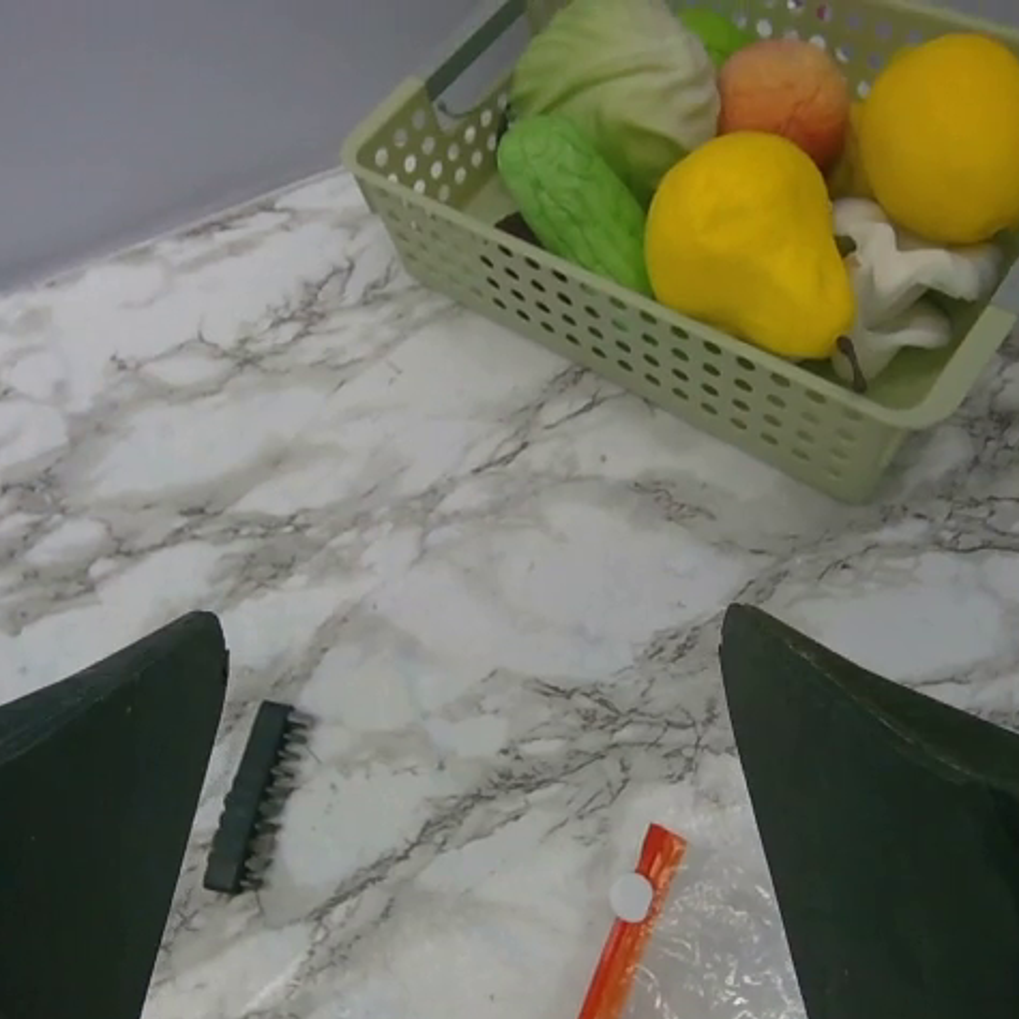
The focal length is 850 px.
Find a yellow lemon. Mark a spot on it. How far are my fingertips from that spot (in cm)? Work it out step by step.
Where the fingertips would meet: pixel (468, 631), depth ≈ 14.9 cm
Yellow lemon: pixel (957, 119), depth ≈ 32.3 cm
Forward = object depth − fingertip depth = 32.3 − 14.9 = 17.4 cm
Right of the fingertips ≈ 18.2 cm
Down from the fingertips ≈ -17.5 cm
Total distance = √(forward² + right² + down²) = √(17.4² + 18.2² + (-17.5)²) = 30.7 cm
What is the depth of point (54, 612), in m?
0.410
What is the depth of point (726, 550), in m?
0.369
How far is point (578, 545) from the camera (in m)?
0.381
